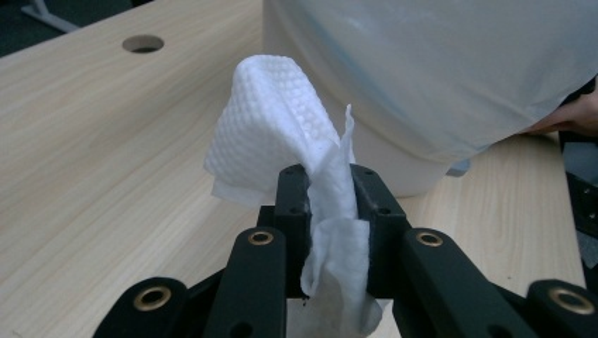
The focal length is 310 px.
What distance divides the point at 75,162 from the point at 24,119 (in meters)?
0.081

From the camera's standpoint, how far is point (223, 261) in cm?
21.9

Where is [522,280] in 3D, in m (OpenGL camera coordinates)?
(0.177, -0.089, -0.241)

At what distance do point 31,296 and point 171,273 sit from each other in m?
0.081

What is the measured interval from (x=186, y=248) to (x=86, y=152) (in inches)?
5.29

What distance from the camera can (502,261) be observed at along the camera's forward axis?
0.822ft

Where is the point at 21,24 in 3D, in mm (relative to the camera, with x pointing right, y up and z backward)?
(-1459, 762, -1604)

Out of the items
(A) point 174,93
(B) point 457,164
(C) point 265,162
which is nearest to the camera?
(C) point 265,162

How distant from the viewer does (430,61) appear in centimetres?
15.6

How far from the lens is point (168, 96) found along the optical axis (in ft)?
1.082

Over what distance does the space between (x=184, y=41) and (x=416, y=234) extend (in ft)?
1.392

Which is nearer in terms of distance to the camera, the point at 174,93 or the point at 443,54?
the point at 443,54

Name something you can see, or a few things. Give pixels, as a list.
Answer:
- tissue (275, 134)

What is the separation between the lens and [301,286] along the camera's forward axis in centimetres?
8.1

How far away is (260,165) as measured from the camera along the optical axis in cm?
13.3

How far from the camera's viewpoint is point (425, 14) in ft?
0.466

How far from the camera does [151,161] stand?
0.883 feet

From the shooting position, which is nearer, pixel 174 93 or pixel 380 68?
pixel 380 68
